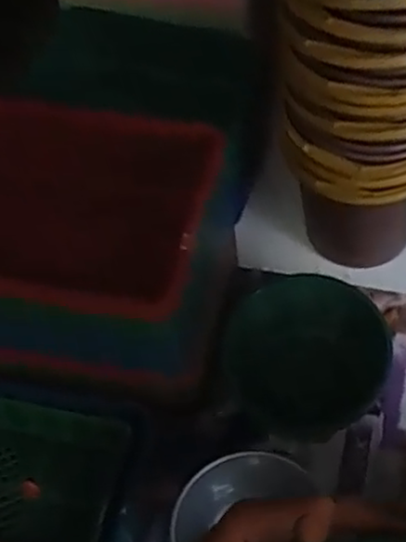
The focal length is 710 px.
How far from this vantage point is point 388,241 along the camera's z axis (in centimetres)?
143.5

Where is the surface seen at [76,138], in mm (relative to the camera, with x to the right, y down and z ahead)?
(-151, -157, 961)

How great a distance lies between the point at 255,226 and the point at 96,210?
0.390 meters

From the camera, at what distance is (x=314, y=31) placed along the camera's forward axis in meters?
0.860

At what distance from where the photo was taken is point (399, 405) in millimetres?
1120

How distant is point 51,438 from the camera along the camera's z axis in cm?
105.9

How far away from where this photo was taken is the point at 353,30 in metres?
0.832

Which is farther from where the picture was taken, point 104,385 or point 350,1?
point 104,385

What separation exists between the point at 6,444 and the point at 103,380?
0.187 metres

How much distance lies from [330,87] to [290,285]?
0.984 ft

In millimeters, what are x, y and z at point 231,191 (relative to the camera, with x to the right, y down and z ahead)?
(54, -131, 1273)

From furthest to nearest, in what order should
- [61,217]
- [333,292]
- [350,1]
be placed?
1. [333,292]
2. [61,217]
3. [350,1]

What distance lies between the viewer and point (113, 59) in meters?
1.223

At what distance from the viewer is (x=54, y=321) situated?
0.982 meters

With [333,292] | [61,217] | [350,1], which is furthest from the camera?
[333,292]

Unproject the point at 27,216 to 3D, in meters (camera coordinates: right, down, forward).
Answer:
(-0.205, -0.059, 0.920)

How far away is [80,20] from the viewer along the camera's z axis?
1233 mm

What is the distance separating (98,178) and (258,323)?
0.984ft

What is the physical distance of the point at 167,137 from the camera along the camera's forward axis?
953 millimetres

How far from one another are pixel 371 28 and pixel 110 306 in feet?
1.402

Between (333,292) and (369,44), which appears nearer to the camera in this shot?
(369,44)

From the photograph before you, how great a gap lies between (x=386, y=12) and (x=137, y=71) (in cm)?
50.2
